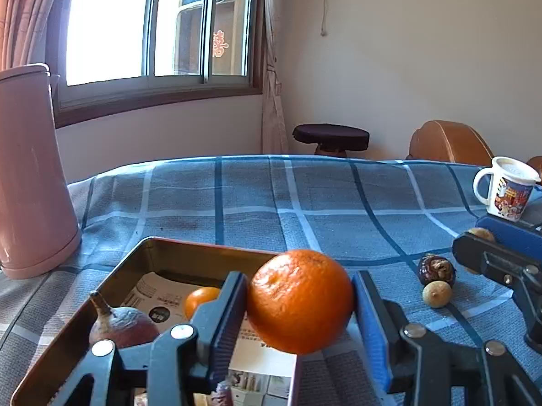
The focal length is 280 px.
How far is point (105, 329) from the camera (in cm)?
12.8
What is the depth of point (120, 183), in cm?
34.6
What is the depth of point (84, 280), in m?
0.216
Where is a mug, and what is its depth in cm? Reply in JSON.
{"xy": [513, 179], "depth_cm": 36.3}
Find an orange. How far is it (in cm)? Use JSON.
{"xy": [300, 295], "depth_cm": 10.1}
